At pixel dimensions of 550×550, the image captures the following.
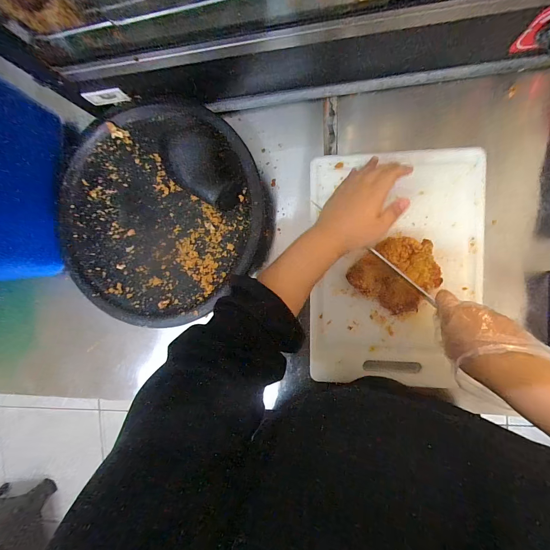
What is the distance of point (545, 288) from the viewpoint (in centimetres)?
42.5

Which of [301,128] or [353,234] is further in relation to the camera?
[301,128]

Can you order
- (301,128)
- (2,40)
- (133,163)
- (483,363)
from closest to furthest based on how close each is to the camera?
(483,363), (2,40), (133,163), (301,128)

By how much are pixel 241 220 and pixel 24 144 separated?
370 millimetres

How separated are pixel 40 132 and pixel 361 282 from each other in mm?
565

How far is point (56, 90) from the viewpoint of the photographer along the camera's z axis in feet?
1.34

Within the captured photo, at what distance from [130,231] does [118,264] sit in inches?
2.25

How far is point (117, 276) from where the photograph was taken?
48.0 centimetres

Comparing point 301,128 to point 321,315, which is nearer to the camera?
point 321,315

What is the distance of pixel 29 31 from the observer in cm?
33.2

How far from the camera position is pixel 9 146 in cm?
44.3

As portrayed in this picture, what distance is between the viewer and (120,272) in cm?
48.0

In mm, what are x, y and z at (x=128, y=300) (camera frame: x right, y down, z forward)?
(-233, 41, 467)

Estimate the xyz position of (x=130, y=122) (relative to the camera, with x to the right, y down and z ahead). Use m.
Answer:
(-0.222, -0.234, 0.448)

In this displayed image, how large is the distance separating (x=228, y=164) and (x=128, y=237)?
20.4 cm

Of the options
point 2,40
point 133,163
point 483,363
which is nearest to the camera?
point 483,363

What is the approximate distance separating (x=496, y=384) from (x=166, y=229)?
46.6cm

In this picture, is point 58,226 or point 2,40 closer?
point 2,40

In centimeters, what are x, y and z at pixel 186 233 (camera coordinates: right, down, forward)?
(-13.9, -6.5, 45.7)

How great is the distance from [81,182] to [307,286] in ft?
1.34

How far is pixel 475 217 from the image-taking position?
0.42m

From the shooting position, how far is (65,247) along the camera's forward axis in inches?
18.79

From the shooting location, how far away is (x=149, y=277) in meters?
0.47
